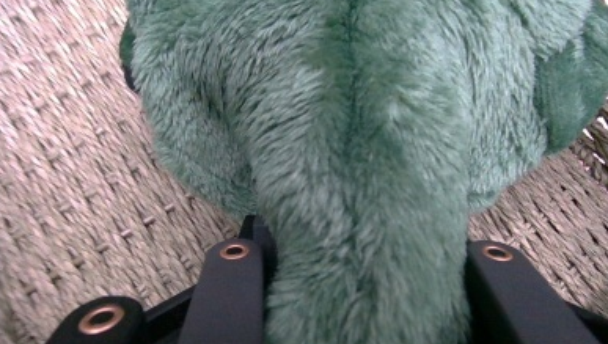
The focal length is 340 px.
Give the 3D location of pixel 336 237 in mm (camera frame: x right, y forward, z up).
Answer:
(6, 65, -13)

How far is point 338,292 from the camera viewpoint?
6.2cm

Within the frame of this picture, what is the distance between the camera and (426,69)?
0.071 m

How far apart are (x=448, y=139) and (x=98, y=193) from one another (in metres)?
0.146

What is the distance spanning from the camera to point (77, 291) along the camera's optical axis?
140 millimetres

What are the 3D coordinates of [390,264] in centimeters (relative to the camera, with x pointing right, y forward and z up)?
(1.6, 6.2, -1.7)

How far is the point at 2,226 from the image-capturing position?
14.6 cm

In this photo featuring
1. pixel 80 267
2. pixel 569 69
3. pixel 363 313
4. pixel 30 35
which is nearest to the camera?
pixel 363 313

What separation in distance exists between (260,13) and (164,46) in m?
0.025

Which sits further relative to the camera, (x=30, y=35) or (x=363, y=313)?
(x=30, y=35)

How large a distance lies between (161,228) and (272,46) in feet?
0.344

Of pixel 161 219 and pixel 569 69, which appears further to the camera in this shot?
pixel 161 219

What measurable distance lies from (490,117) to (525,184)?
0.104 m

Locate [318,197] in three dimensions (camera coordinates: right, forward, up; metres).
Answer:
(0.003, 0.068, -0.005)

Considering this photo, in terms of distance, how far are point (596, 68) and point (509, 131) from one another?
27 millimetres

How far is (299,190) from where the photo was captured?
69mm

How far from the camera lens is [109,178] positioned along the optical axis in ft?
0.503

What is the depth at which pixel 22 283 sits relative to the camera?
14.0 cm

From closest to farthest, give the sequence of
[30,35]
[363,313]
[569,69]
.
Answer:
[363,313] < [569,69] < [30,35]

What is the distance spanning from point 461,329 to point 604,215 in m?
0.149

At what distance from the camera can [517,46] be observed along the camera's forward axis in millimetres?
79

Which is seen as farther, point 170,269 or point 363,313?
point 170,269

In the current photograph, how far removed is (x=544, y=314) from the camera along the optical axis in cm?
5.7
